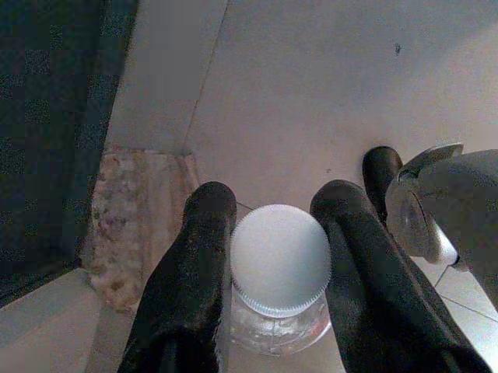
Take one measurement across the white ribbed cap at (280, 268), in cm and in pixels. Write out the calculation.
Real size ≈ 2.7 cm
Endpoints: (280, 205), (280, 317)
Size in the image = 317 - 205 = 112 px
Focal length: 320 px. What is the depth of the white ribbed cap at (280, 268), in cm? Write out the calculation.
Distance = focal length × real size / size in the image = 320 × 2.7 / 112 = 7.7 cm
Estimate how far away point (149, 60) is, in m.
0.619
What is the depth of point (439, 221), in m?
0.229
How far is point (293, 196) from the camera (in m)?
0.618
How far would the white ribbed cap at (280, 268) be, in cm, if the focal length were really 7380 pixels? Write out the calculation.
Distance = focal length × real size / size in the image = 7380 × 2.7 / 112 = 177.9 cm
